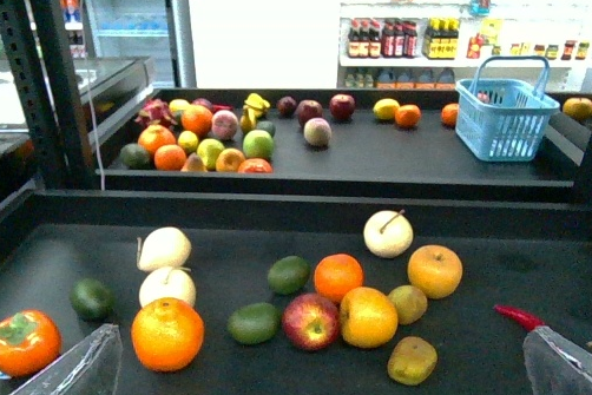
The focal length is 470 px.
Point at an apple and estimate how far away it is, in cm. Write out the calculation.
Pixel: (310, 322)
Edges: (291, 302), (331, 342)
Size in pixels = √((331 - 291)² + (342 - 302)²) = 57 px
Real size ≈ 8.0 cm
Depth = focal length × real size / size in pixels = 470 × 8.0 / 57 = 66.0 cm
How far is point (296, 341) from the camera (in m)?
0.667
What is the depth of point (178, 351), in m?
0.620
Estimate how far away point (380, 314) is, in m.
0.664
